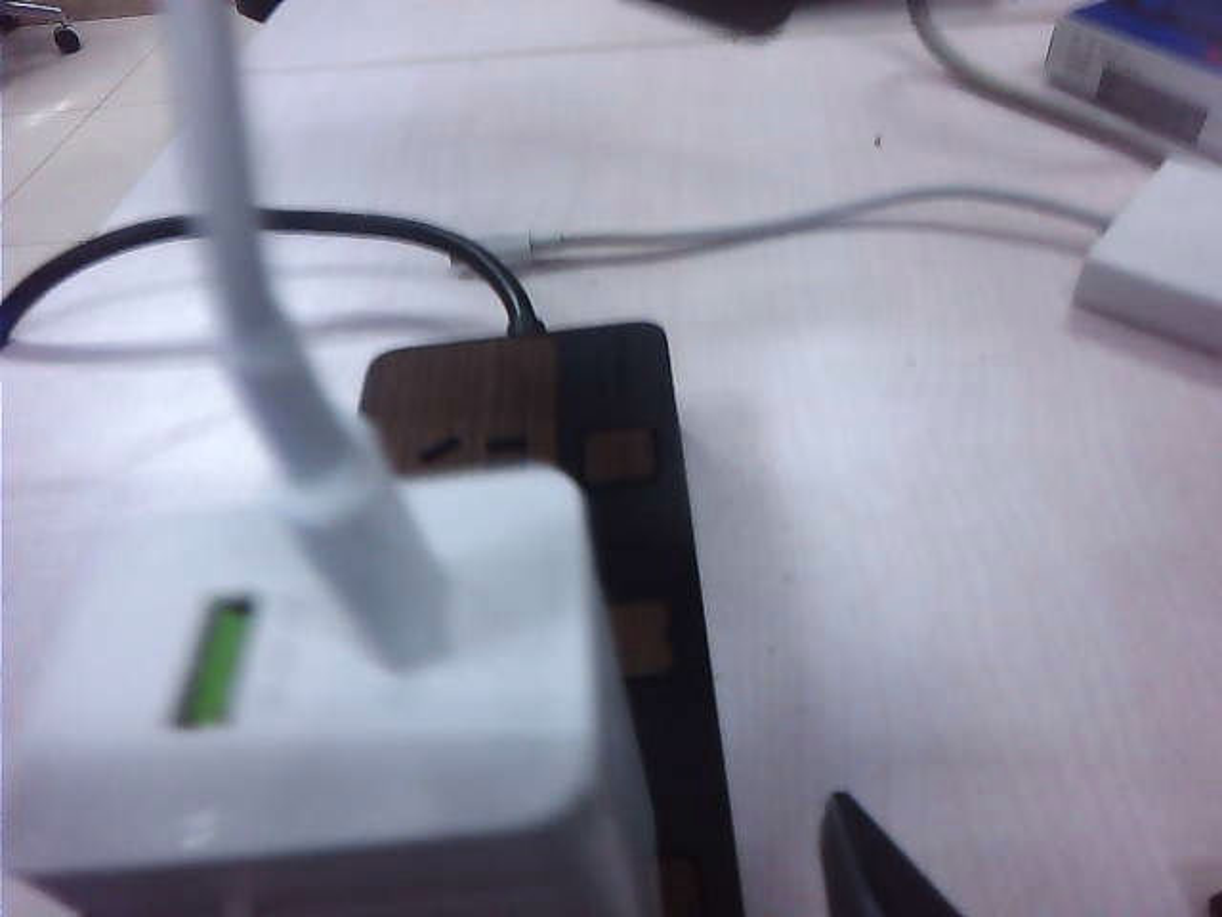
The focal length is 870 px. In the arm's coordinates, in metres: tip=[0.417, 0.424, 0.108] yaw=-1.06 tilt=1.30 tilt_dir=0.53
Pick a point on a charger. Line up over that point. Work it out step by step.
Charger: at (327, 709)
Where the gripper would land: (540, 794)
Error right in the picture ≈ -0.014 m
Error up in the picture ≈ -0.003 m
Picture right, in the arm's axes = (cos(yaw), sin(yaw)) = (cos(-1.06), sin(-1.06)) = (0.489, -0.872)
Picture up, in the arm's axes = (-sin(yaw), cos(yaw)) = (0.872, 0.489)
Move = error right * picture right + error up * picture up = -0.014 * (0.489, -0.872) + (-0.003) * (0.872, 0.489) = (-0.009, 0.011) m
Target = tip + move = (0.417, 0.424) + (-0.009, 0.011) = (0.408, 0.435) m
Distance to move = sqrt((-0.009)^2 + 0.011^2) = 0.014 m
Lined up already (within 0.02 m)? 0.014 < 0.02, so yes
